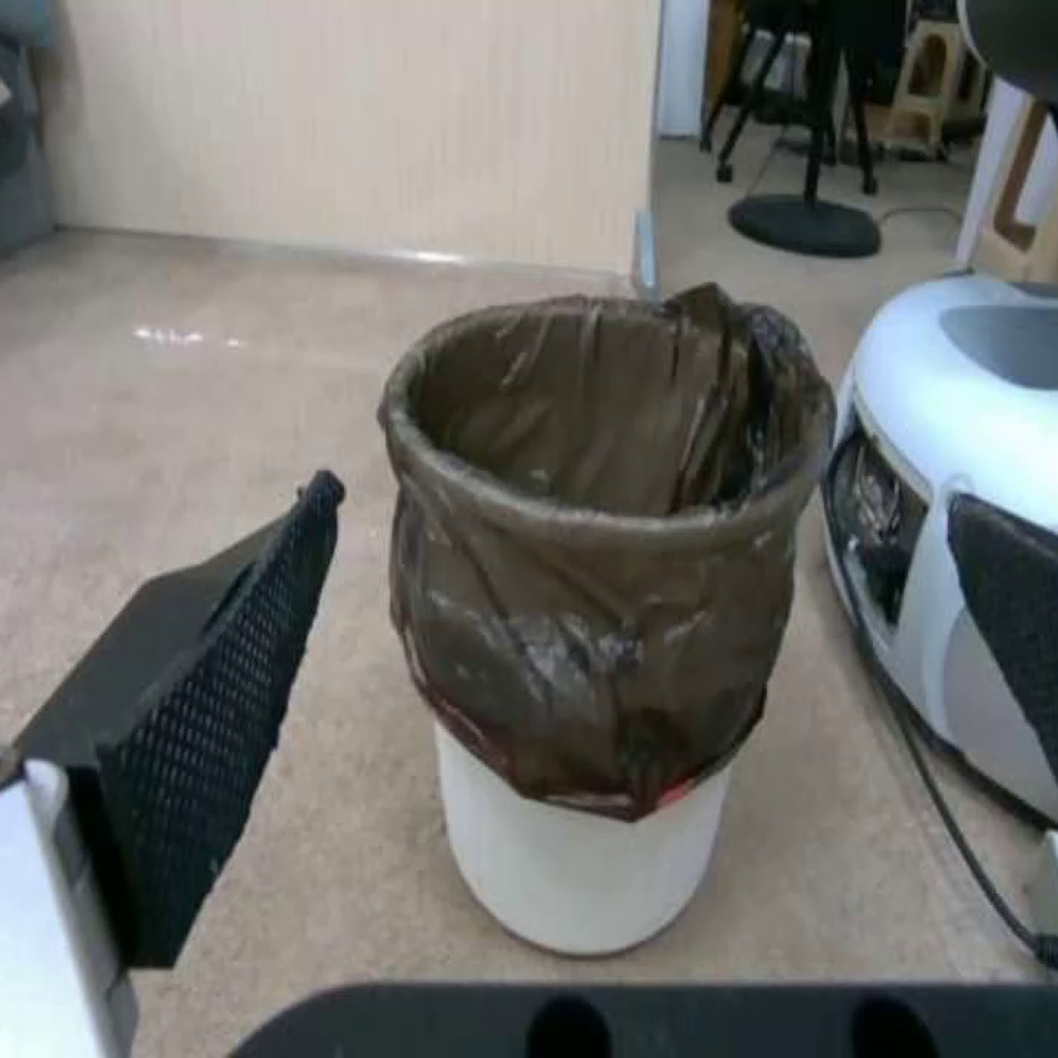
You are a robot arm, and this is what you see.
The trash can width, in millimeters? Answer: 215
Say the depth of the trash can. (in millimeters) Answer: 330
